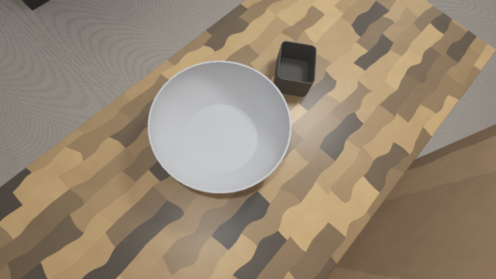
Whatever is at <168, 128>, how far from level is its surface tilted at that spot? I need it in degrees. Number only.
49

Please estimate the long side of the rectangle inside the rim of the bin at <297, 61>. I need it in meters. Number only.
0.092

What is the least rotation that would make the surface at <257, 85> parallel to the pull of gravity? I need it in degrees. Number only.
22

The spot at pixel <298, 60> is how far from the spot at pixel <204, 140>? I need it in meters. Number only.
0.290

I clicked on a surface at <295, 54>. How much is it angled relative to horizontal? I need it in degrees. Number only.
90

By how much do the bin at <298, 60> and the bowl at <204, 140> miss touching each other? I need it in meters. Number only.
0.039

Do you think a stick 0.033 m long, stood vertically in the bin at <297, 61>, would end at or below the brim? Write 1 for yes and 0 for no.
1

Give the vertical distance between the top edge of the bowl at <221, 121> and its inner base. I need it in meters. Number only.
0.081

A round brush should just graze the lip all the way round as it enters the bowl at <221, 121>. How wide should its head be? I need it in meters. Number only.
0.247

